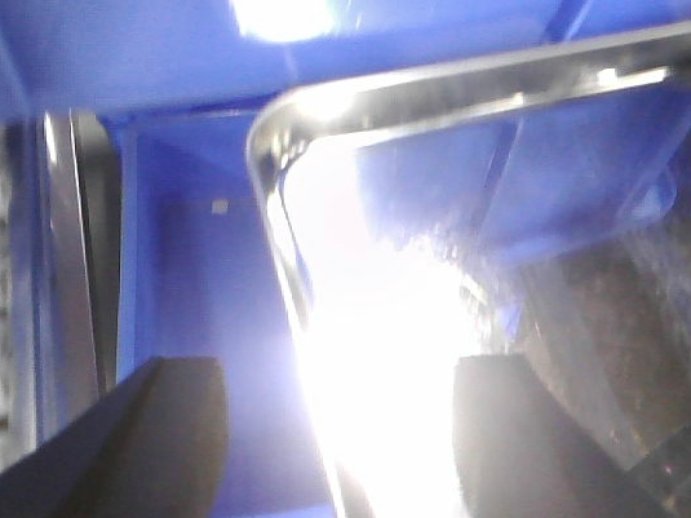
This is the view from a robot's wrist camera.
Q1. Where along the depth axis is point (134, 473), counting from the camera? Answer in centimetres. A rough figure will do.
A1. The camera is 9 cm from point (134, 473).

Q2. What is the true 3D distance from point (202, 66) to point (71, 425)? Answer in centimetres. A rough figure will do.
A2. Straight line: 19 cm.

Q3. Find the distance between point (509, 101) and the camera. Answer in centimetres. A rough figure will do.
A3. Somewhere near 27 cm.

Q4. What's the distance from my viewpoint to point (271, 187)? Answer in centimetres. A rough figure will do.
A4. 23 cm, roughly.

Q5. Range to point (258, 332)? Answer in centimetres. A rough figure will do.
A5. I'd estimate 76 cm.

Q6. Range to point (394, 163)? Answer in centimetres. A rough figure will do.
A6. Roughly 27 cm from the viewpoint.

Q7. Tell me if point (202, 66) is nearer to the camera than 60 cm. Yes or no?
A7. yes

